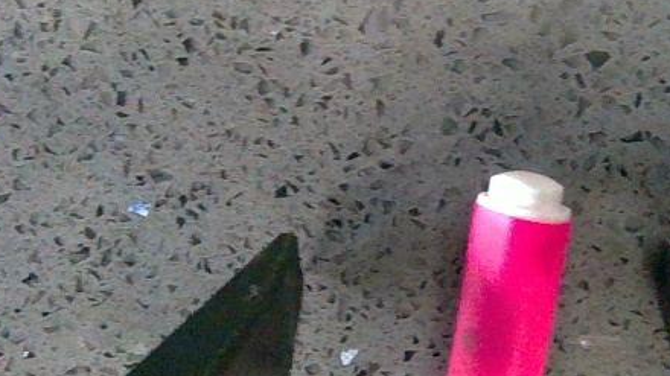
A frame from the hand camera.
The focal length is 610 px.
[request] Looking at the image, how far left or right of the fingertips is the pink pen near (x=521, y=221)?
[reply] right 7 mm
[request] How far from the camera would you say the pink pen is?
A) 91 mm
B) 325 mm
C) 213 mm
D) 139 mm
[reply] A) 91 mm
[request] From what the wrist cam shows, up or down to be dead-on the pink pen?
A) up
B) down
[reply] A) up
